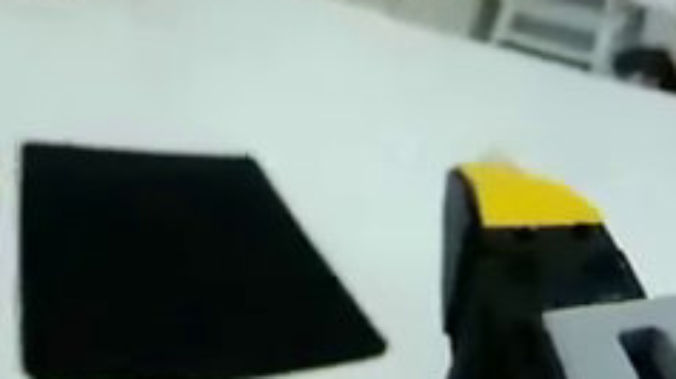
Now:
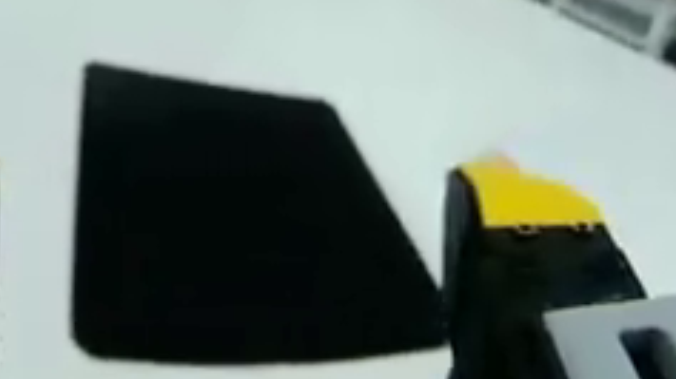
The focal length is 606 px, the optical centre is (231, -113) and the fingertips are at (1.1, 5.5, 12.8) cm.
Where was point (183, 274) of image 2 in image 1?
[122, 314]
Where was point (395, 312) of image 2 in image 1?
[326, 332]
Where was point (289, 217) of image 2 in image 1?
[218, 260]
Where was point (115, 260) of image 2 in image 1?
[59, 306]
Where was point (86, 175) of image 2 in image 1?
[27, 237]
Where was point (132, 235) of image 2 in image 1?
[73, 284]
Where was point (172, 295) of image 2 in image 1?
[114, 332]
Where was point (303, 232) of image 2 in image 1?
[233, 271]
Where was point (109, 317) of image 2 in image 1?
[58, 352]
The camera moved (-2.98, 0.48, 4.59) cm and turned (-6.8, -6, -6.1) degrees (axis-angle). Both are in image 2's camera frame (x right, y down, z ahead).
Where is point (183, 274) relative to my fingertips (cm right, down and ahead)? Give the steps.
Match in image 1: (122, 314)
Lens distortion: too large to triangulate
Estimated depth: about 25.4 cm
Right of the camera: about -2.3 cm
Down from the camera: about 19.1 cm
Offset = (right, down, depth) - fingertips = (-2.3, 19.1, 25.4) - (1.1, 5.5, 12.8) = (-3.4, 13.6, 12.6) cm
If I closed now, would that point be between the fingertips? no
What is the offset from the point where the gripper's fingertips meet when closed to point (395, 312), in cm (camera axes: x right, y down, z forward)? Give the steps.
Match in image 1: (326, 332)
Lens distortion: too large to triangulate
Estimated depth: about 25.3 cm
Right of the camera: about 8.6 cm
Down from the camera: about 22.4 cm
Offset = (right, down, depth) - fingertips = (8.6, 22.4, 25.3) - (1.1, 5.5, 12.8) = (7.5, 16.9, 12.5) cm
If I closed now, would that point be between the fingertips? no
